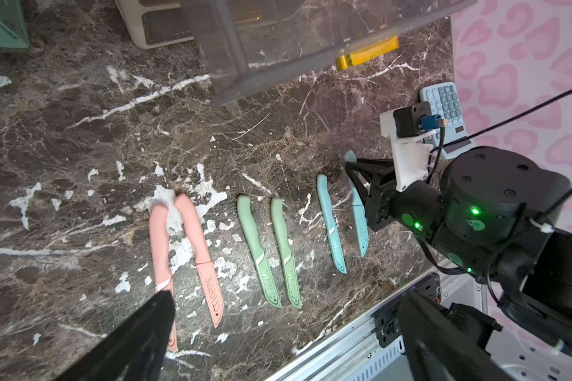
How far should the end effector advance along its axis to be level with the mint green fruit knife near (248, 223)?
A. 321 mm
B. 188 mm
B
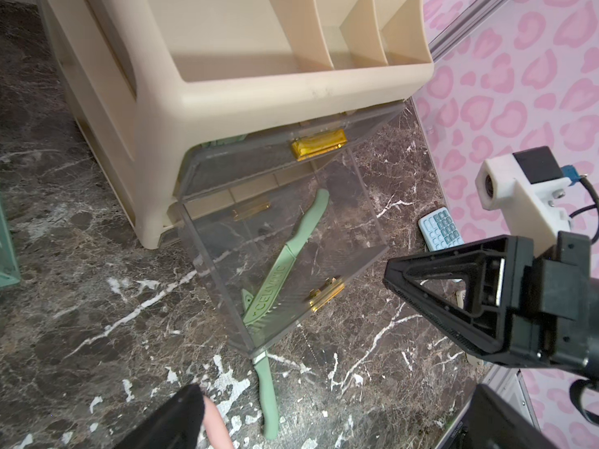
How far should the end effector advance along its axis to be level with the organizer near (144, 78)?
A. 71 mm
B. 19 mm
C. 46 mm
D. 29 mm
C
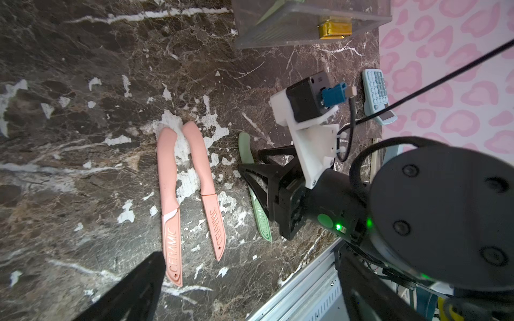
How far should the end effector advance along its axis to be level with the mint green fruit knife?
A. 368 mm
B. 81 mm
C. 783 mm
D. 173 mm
D
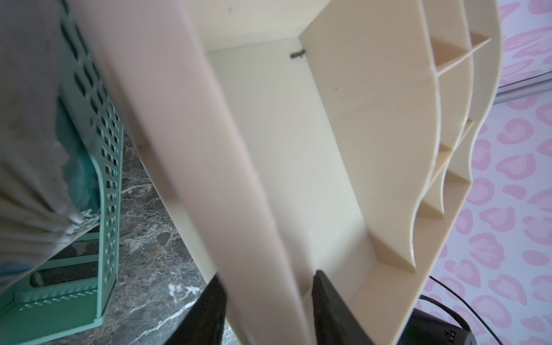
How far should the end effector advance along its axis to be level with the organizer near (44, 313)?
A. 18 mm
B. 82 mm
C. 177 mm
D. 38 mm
D
